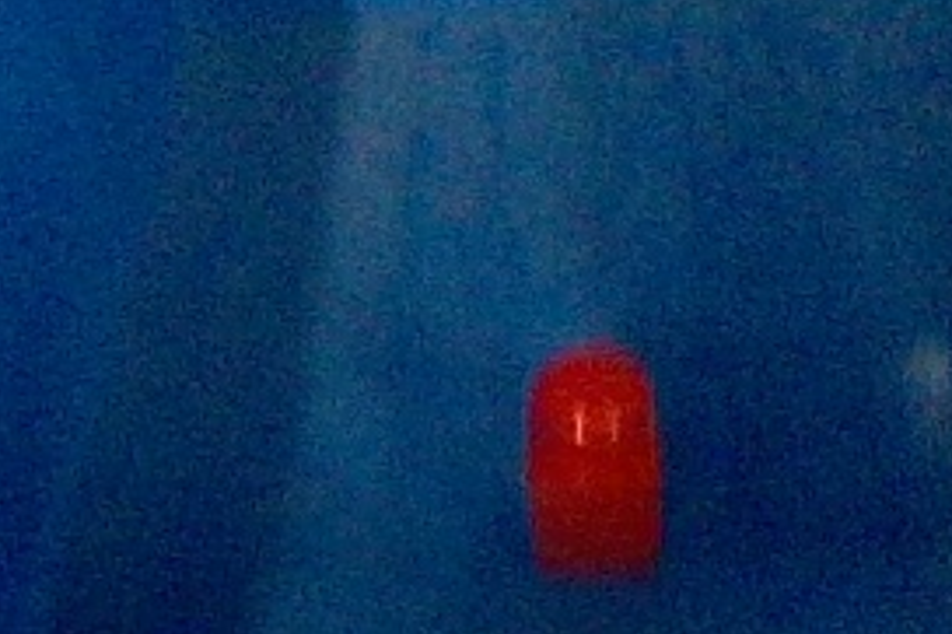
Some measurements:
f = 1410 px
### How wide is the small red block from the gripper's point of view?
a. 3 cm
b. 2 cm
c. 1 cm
a

